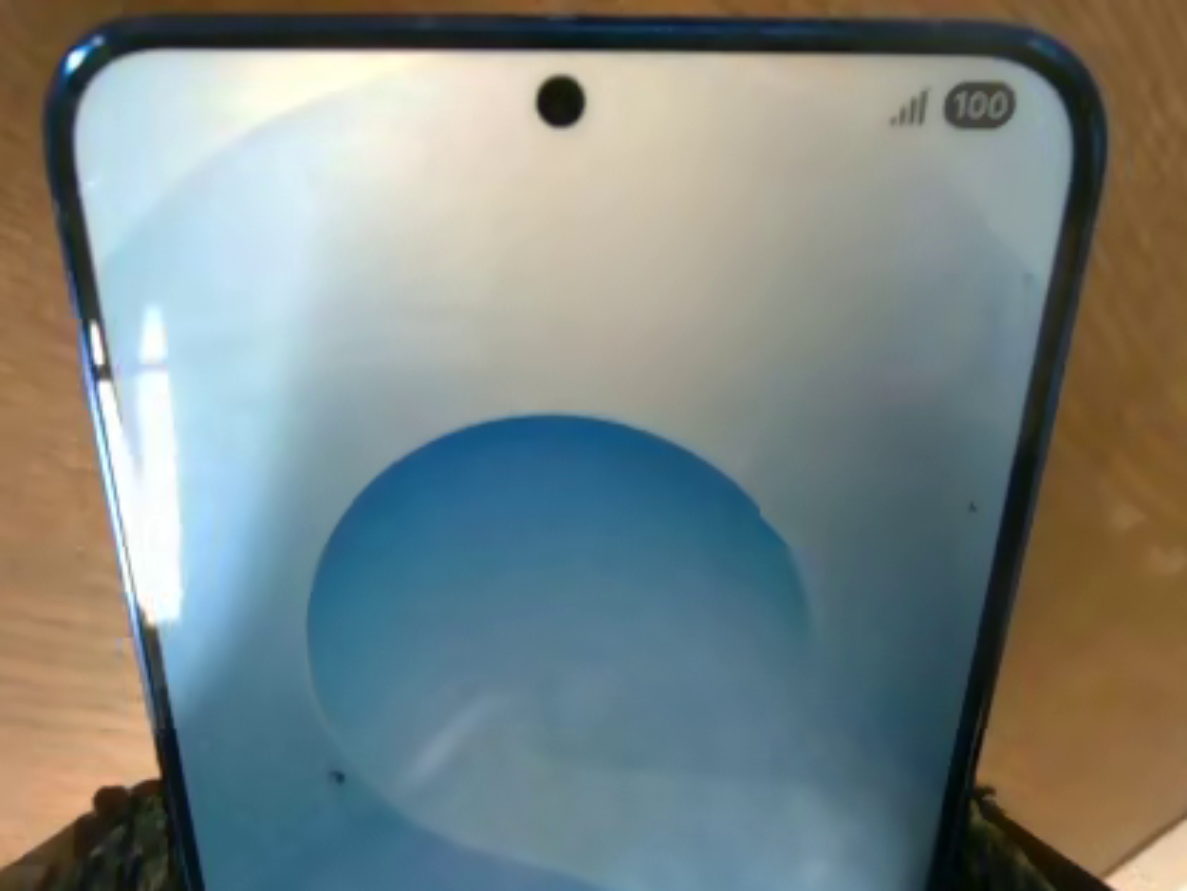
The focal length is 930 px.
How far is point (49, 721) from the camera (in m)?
0.191
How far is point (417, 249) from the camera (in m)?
0.071
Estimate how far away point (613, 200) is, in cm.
6.9
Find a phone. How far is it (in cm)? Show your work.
Pixel: (573, 300)
Edges: (114, 519), (1025, 527)
Size in the image = √((1025 − 114)² + (527 − 519)²) = 911 px
Real size ≈ 7.8 cm
Depth = focal length × real size / size in the image = 930 × 7.8 / 911 = 8.0 cm
